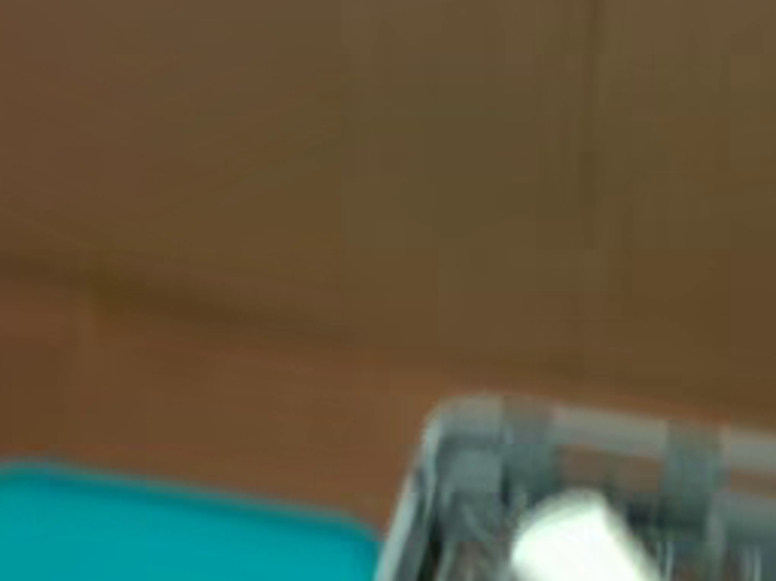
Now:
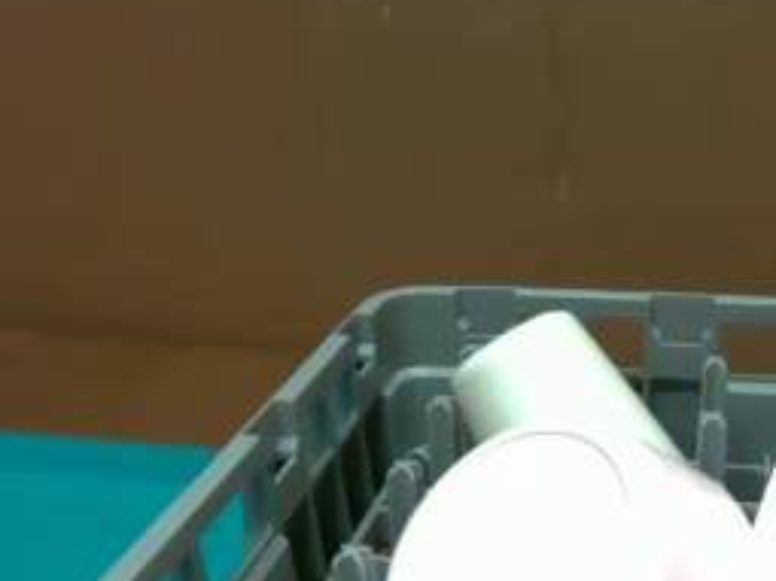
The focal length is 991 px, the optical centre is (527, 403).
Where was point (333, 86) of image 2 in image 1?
[379, 151]
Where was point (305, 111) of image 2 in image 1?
[352, 166]
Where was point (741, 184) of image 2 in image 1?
[753, 278]
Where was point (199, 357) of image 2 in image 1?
[254, 352]
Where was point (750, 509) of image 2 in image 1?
out of view
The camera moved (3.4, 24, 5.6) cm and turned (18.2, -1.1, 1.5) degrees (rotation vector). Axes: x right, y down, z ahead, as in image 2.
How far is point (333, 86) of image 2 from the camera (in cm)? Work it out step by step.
Same point in image 1: (379, 151)
Lens distortion: small
With the camera's turn undone = (379, 151) rotated by (-18.2, 1.1, -1.5) degrees = (400, 475)
Disparity in y = 475 − 86 = 389 px
Pixels from centre = 475 − 403 = 72 px
Depth = (focal length × move down − pixels from centre × move ahead) ÷ disparity = (991 × 24 − 72 × 5.6) ÷ 389 = (23784 − 403.2) ÷ 389 = 23380.8 ÷ 389 = 60.1 cm
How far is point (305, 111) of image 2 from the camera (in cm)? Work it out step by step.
Same point in image 1: (352, 166)
Lens distortion: small
With the camera's turn undone = (352, 166) rotated by (-18.2, 1.1, -1.5) degrees = (374, 490)
Disparity in y = 490 − 111 = 379 px
Pixels from centre = 490 − 403 = 87 px
Depth = (focal length × move down − pixels from centre × move ahead) ÷ disparity = (991 × 24 − 87 × 5.6) ÷ 379 = (23784 − 487.2) ÷ 379 = 23296.8 ÷ 379 = 61.5 cm
